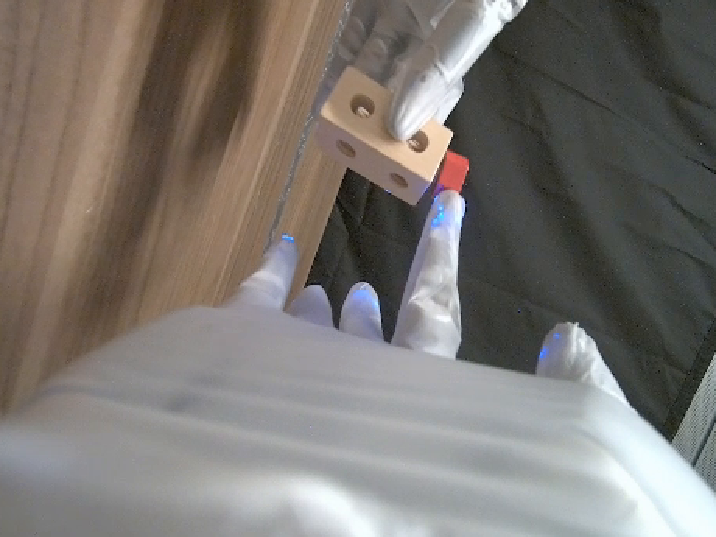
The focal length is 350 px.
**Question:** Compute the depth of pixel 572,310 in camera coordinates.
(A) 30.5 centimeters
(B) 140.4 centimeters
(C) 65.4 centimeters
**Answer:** (C)

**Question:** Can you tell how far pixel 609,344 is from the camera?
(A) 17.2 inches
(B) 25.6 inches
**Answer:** (B)

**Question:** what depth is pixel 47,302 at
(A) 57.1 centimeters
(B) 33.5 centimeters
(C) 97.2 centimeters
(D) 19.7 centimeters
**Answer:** (D)

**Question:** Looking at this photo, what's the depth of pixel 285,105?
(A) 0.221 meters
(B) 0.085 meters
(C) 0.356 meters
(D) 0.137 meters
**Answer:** (C)

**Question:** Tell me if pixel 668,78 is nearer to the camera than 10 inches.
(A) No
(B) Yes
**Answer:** (A)

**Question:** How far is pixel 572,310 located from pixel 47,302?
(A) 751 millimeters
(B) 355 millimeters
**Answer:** (A)

